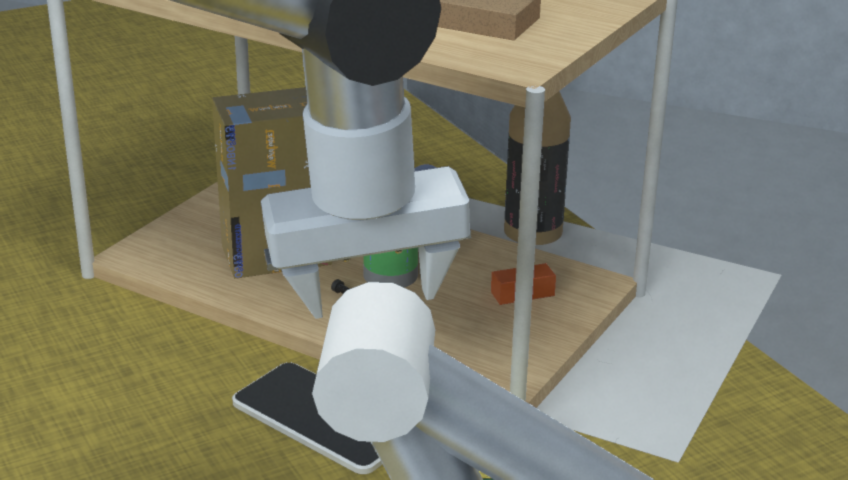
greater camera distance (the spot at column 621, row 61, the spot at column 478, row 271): the spot at column 621, row 61
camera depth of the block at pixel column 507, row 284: 1.3 meters
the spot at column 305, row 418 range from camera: 1.1 meters
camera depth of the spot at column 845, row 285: 2.9 meters
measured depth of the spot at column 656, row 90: 1.2 meters
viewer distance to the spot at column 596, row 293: 1.3 meters
